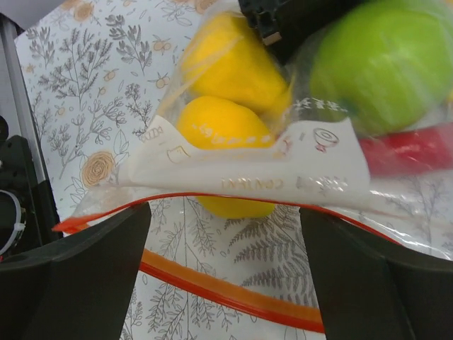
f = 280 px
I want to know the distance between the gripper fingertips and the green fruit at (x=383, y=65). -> About 107 mm.
